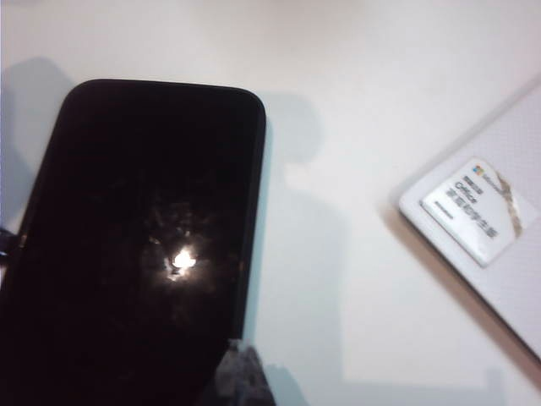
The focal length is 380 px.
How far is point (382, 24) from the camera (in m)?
0.17
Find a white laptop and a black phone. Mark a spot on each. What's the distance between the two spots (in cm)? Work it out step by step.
White laptop: at (482, 245), depth ≈ 13.0 cm
Black phone: at (136, 255), depth ≈ 12.9 cm
Gap in the image plane ≈ 11.6 cm
Depth gap = 13.0 - 12.9 = 0.1 cm
Distance = √(gap in the image plane² + depth gap²) = √(11.6² + 0.1²) = 11.6 cm
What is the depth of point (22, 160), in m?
0.15
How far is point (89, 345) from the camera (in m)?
0.12
